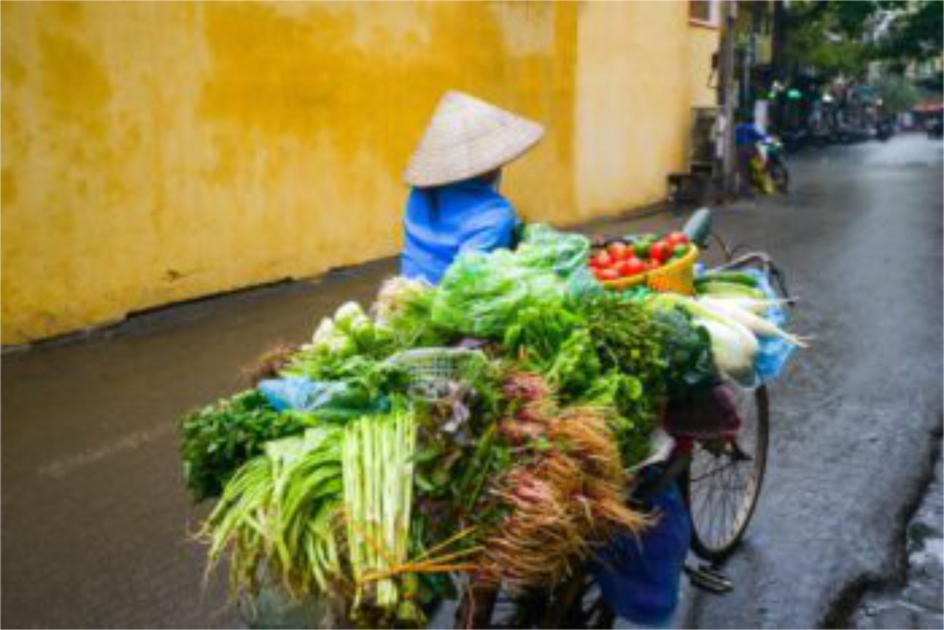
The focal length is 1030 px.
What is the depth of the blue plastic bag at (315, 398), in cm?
225.4
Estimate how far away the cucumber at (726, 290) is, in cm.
349.6
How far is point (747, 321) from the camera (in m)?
3.184
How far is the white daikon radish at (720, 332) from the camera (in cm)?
298.6
